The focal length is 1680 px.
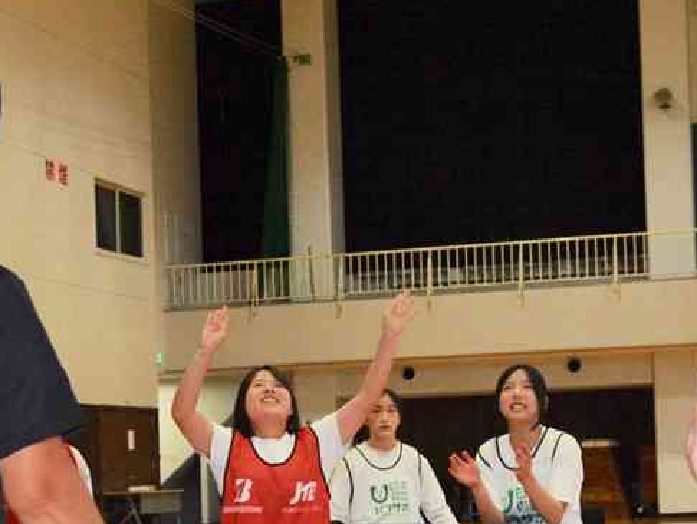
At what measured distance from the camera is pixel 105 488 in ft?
57.4

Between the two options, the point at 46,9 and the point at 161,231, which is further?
the point at 161,231

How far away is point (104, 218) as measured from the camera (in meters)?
18.0

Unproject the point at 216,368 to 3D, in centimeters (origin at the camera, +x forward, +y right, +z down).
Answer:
(2044, -162, 130)

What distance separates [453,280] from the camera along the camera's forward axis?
20.4 metres

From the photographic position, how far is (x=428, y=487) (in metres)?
6.47

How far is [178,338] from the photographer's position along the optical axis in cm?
1981

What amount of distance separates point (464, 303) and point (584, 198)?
7.78ft

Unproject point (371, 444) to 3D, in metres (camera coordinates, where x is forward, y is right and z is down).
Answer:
(6.63, 0.09, 0.72)

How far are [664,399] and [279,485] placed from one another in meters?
15.7

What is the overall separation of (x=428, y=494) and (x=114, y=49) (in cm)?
1221

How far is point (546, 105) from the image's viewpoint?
21.0 meters

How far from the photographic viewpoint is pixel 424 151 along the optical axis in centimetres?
2122

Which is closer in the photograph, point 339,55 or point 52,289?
point 52,289

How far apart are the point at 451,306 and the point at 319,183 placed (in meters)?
2.36

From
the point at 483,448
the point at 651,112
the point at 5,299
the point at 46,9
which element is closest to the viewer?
the point at 5,299

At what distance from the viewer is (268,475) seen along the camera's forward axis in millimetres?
4907

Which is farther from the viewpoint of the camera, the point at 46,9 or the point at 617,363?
the point at 617,363

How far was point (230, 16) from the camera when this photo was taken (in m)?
21.7

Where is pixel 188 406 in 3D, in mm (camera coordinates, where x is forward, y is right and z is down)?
(4876, -466, 424)

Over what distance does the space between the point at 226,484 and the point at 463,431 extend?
16.7 m

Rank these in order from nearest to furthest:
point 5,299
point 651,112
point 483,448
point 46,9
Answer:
1. point 5,299
2. point 483,448
3. point 46,9
4. point 651,112

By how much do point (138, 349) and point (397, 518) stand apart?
1251 cm
